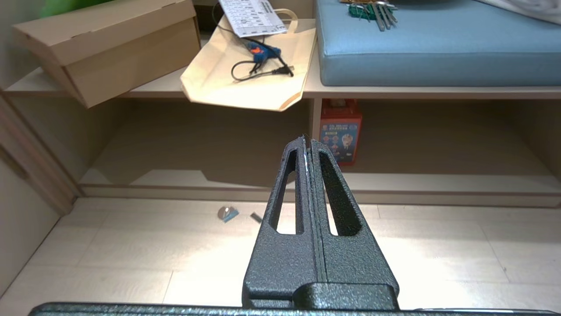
Next, the distance between the shoe shelf at (438, 182) and the surface at (143, 77). Roughly is fine. 91 centimetres
What's the difference between how far the shoe shelf at (438, 182) is and how far the surface at (313, 72) is from the camera? Roughly is fine. 19 centimetres
Range to the surface at (35, 168)? Roughly is fine. 82 centimetres
How far is the surface at (237, 118) from me, looking through this camera? Roughly is fine. 116 centimetres
Let me know the depth of the surface at (223, 33). Roughly is fine. 82 centimetres
What's the distance from my viewpoint to the surface at (143, 77)? Roughly is fine. 69 centimetres
The surface at (375, 70) closer than 100 centimetres to the lens? True or false? True
How far is the surface at (417, 45) from where the picture was taken? Roughly is fine. 62 centimetres
